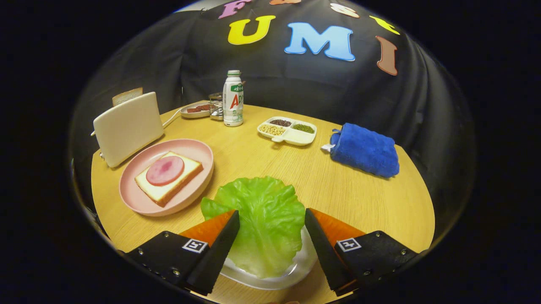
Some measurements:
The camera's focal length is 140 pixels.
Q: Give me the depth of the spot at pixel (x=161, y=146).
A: 24.5 centimetres.
